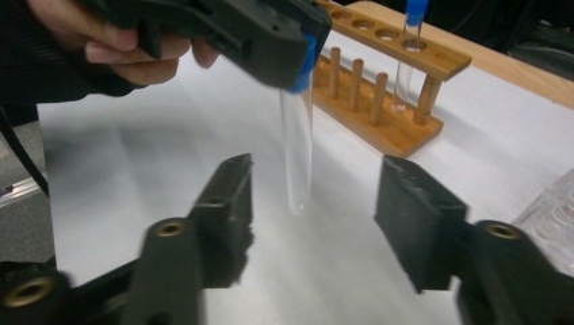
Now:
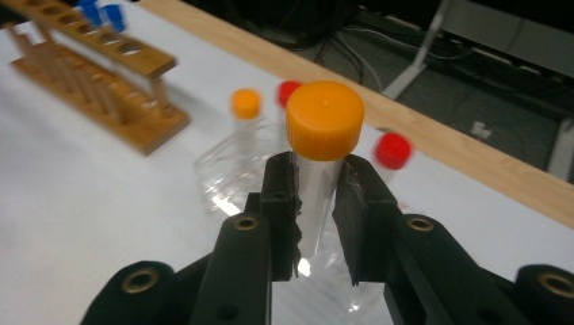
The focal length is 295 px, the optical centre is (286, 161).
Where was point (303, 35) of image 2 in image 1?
hidden
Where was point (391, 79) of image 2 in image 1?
out of view
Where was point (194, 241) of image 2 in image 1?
hidden
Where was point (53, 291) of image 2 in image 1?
[333, 293]
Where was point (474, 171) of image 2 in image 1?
out of view
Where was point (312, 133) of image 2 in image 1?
moved
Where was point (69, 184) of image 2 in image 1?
[326, 179]
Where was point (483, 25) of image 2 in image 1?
out of view
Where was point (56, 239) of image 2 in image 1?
[324, 234]
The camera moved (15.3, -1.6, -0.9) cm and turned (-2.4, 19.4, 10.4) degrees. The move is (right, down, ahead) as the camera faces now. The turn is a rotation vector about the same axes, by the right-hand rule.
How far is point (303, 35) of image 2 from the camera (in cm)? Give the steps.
Match in image 1: hidden, so can't triangulate
Estimated depth ≈ 167.2 cm
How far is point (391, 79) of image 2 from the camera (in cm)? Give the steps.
Match in image 1: out of view, so can't triangulate
Estimated depth ≈ 156.1 cm
